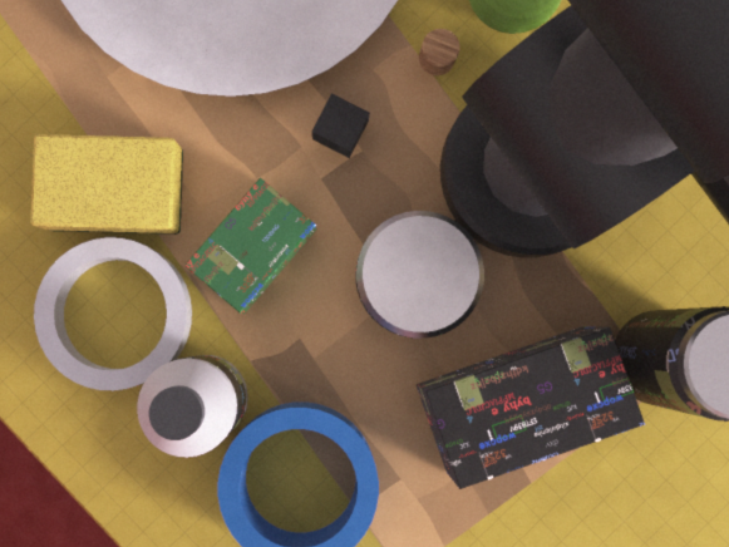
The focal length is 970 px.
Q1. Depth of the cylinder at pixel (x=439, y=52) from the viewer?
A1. The camera is 0.66 m from the cylinder at pixel (x=439, y=52).

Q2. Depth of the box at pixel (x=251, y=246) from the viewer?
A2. The camera is 0.64 m from the box at pixel (x=251, y=246).

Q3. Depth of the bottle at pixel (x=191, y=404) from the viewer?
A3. The camera is 0.54 m from the bottle at pixel (x=191, y=404).

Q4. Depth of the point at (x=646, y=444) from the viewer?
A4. The camera is 0.68 m from the point at (x=646, y=444).

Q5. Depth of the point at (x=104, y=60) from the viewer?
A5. The camera is 0.68 m from the point at (x=104, y=60).

